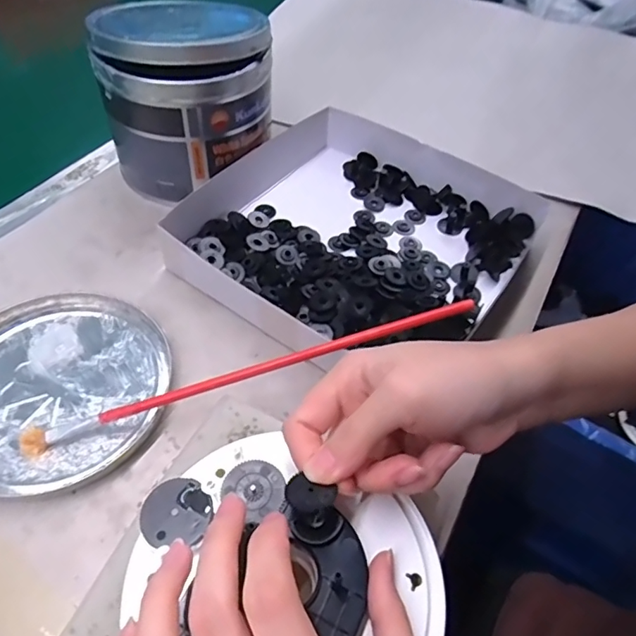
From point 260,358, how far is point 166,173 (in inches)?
6.60

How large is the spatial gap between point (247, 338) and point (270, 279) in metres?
0.049

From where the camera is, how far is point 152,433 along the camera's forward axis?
0.275 metres

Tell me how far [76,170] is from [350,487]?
0.364 m

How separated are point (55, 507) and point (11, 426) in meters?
0.057

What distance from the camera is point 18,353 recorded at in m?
0.301

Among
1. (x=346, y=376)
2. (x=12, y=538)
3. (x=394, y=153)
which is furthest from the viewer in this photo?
(x=394, y=153)

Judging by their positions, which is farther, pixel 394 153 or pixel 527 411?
pixel 394 153

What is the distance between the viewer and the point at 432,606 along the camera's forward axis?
0.198 metres

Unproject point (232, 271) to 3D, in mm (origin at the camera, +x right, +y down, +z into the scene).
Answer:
(-59, -32, 345)

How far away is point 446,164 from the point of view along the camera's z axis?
40.1cm

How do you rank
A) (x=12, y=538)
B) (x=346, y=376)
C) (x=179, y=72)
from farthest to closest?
(x=179, y=72)
(x=12, y=538)
(x=346, y=376)

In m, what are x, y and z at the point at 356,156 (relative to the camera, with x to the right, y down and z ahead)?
(0.034, -0.143, 0.439)

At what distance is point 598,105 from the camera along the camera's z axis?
0.546 m

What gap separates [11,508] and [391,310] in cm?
24.3

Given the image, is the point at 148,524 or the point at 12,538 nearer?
the point at 148,524

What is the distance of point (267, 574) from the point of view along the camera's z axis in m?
0.149

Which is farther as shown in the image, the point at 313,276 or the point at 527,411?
the point at 313,276

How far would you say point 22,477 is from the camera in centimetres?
25.6

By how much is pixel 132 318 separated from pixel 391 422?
20.7 centimetres

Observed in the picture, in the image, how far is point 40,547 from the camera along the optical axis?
23.7 cm

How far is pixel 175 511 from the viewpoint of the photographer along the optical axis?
206mm

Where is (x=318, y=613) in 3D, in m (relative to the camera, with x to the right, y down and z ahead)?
(0.000, 0.109, 0.183)
